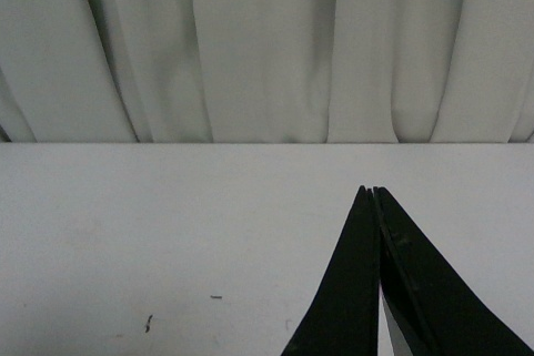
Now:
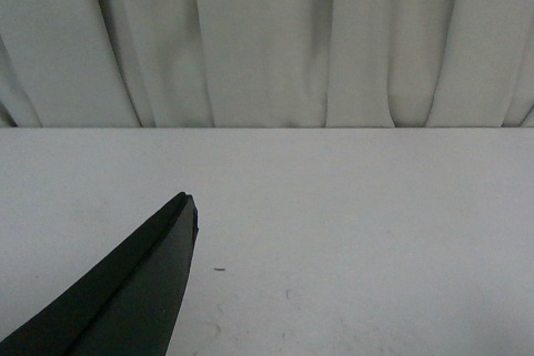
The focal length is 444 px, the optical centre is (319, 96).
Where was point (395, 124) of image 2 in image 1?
[399, 140]
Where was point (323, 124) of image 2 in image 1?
[325, 140]
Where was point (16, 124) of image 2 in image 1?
[9, 139]
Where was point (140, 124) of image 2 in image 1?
[137, 140]
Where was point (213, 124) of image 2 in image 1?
[212, 140]
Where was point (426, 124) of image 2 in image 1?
[431, 140]
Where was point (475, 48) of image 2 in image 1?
[482, 63]
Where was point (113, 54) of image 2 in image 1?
[108, 69]
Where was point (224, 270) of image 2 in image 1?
[221, 298]
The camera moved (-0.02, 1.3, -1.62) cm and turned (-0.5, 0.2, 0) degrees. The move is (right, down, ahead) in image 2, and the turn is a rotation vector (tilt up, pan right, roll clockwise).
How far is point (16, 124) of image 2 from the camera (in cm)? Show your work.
In image 1: (9, 139)
Lens distortion: small
With the camera's turn undone = (9, 139) rotated by (0.5, -0.2, 0) degrees = (7, 135)
Parallax in y = 135 − 124 = 11 px
Pixels from centre = 135 − 96 = 39 px
Depth = (focal length × move down − pixels from centre × move ahead) / parallax = (444 × 1.3 − 39 × (-1.62)) / 11 = (577.2 − (-63.18)) / 11 = 640.38 / 11 = 58.2 cm
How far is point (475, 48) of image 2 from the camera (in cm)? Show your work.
In image 1: (482, 63)
Lens distortion: small
With the camera's turn undone = (482, 63) rotated by (0.5, -0.2, 0) degrees = (480, 59)
Parallax in y = 59 − 48 = 11 px
Pixels from centre = 59 − 96 = -37 px
Depth = (focal length × move down − pixels from centre × move ahead) / parallax = (444 × 1.3 − (-37) × (-1.62)) / 11 = (577.2 − 59.94) / 11 = 517.26 / 11 = 47.0 cm
